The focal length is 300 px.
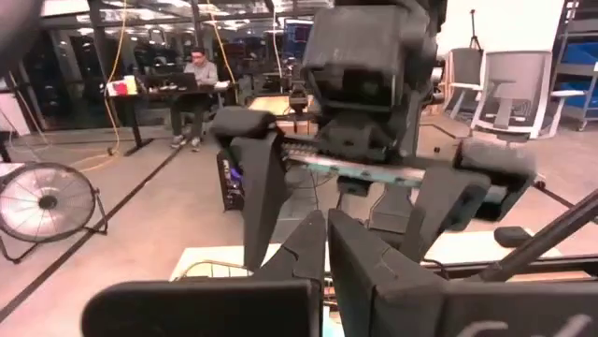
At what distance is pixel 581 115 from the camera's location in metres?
3.939

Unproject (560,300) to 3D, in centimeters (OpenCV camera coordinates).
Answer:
(3.1, 1.5, 3.6)

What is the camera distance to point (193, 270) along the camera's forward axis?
583mm

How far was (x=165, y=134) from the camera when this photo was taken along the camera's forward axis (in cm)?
453.1

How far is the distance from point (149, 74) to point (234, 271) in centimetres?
412.4

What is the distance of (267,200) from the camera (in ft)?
0.566

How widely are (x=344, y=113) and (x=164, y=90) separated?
435.0cm

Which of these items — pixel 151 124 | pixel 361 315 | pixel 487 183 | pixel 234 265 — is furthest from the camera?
pixel 151 124

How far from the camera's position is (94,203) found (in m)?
2.349

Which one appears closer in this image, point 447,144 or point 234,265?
point 234,265

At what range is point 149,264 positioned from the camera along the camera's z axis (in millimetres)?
1975

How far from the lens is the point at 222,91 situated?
13.677 ft

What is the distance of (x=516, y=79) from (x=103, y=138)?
17.110 ft

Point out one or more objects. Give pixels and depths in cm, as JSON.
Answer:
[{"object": "person", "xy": [198, 69], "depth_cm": 407.5}]

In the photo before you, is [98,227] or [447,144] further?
[447,144]

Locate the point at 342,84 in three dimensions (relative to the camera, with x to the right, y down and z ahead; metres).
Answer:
(0.021, -0.044, 0.153)

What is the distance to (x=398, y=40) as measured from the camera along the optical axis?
0.468 feet

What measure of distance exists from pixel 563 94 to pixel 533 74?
0.325 m
